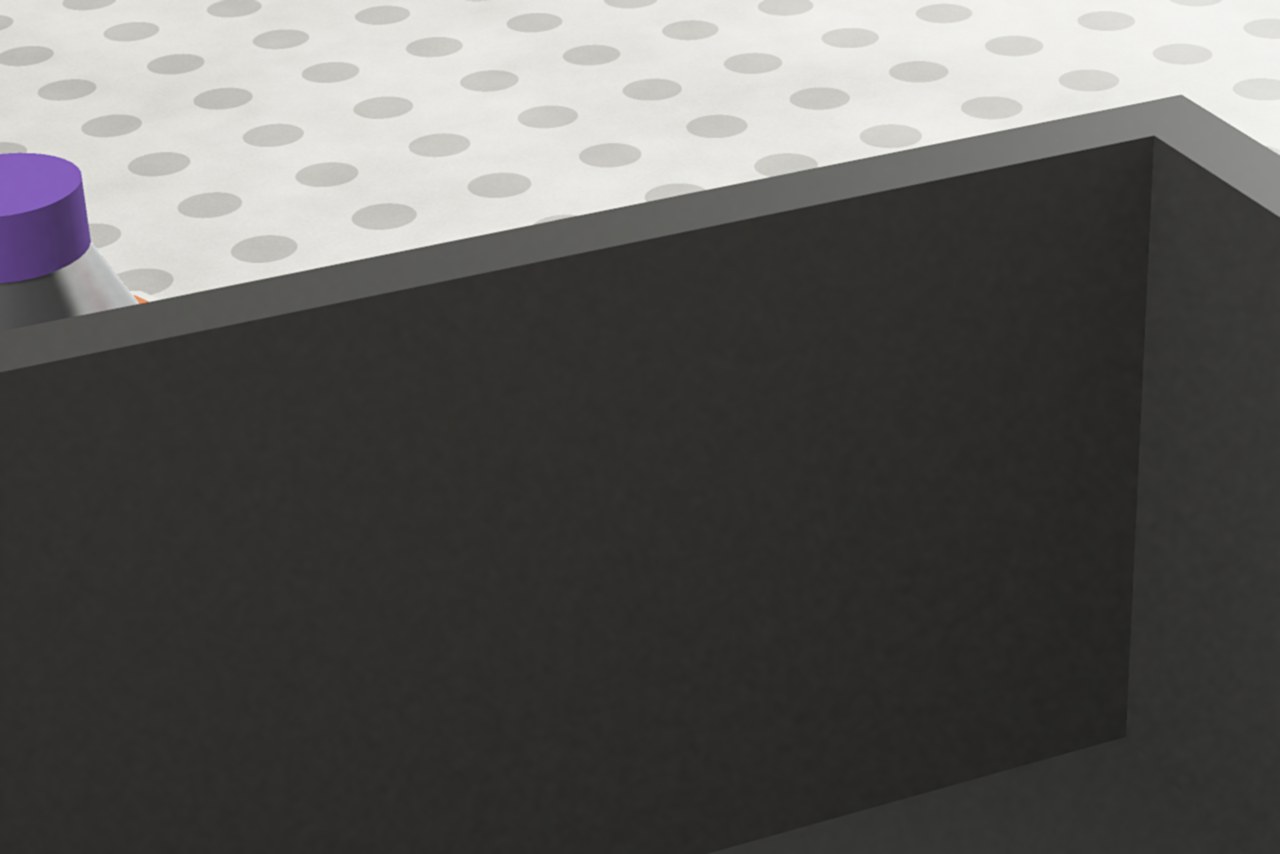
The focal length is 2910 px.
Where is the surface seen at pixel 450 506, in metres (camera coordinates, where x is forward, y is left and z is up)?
(0.449, 0.029, -0.012)

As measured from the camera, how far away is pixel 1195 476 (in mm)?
481

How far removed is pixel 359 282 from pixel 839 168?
0.08 meters

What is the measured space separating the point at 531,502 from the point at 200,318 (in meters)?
0.06

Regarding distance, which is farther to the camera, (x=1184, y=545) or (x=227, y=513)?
(x=1184, y=545)

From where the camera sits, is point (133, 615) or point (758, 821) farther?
point (758, 821)

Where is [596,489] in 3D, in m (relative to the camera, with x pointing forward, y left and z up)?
(0.458, 0.007, -0.010)

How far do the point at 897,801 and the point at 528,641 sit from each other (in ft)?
0.27

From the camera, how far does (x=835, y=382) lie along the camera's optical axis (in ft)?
1.53

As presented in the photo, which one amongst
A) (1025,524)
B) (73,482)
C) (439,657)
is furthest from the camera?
(1025,524)

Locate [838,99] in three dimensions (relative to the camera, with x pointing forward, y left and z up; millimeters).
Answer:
(810, -55, 91)

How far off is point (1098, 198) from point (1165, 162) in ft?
0.04

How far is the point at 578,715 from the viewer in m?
0.48

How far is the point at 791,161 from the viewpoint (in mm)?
772

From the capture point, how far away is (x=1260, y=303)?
0.45m

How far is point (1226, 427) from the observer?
46.8 centimetres

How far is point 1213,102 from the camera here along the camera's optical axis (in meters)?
0.80

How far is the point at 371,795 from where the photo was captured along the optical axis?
0.47m

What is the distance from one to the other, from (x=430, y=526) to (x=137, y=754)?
0.06 meters

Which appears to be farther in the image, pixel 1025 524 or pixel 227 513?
pixel 1025 524

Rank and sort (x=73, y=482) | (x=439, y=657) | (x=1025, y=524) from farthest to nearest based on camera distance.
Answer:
(x=1025, y=524)
(x=439, y=657)
(x=73, y=482)

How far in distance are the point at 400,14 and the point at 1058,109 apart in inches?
8.29

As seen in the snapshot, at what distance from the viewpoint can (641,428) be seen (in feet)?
1.50
